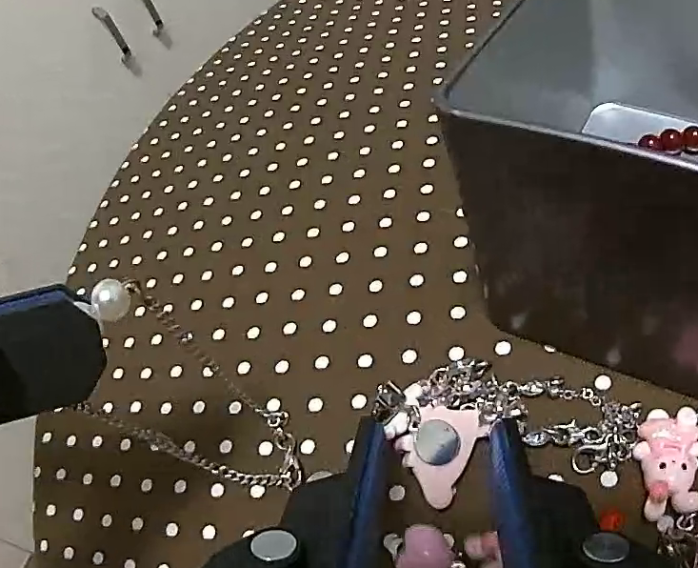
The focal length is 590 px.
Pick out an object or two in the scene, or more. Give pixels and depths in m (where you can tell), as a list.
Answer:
- red bead bracelet (694, 144)
- pink bear charm (670, 456): 0.107 m
- pink heart charm (442, 456): 0.128 m

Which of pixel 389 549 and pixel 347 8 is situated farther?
pixel 347 8

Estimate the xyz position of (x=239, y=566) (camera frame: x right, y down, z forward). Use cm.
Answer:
(-1.6, 3.9, 7.5)

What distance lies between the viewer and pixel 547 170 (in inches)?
3.66

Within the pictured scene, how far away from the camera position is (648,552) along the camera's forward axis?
71mm

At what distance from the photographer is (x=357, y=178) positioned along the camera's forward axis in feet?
0.653

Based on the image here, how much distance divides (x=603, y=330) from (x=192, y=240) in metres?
0.145

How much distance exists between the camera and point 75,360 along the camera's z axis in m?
0.097

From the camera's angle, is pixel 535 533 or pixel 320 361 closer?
pixel 535 533

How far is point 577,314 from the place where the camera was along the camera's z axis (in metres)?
0.122

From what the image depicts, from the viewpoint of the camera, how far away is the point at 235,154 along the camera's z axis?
0.232 m

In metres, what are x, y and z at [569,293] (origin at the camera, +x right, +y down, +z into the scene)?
(0.046, 0.002, 0.117)

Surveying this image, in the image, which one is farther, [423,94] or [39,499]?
[423,94]

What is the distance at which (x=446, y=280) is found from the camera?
162 millimetres

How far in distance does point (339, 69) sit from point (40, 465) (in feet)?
0.647

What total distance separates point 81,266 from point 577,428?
7.69 inches

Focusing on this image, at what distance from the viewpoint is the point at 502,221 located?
112 mm

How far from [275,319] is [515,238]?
0.083 metres
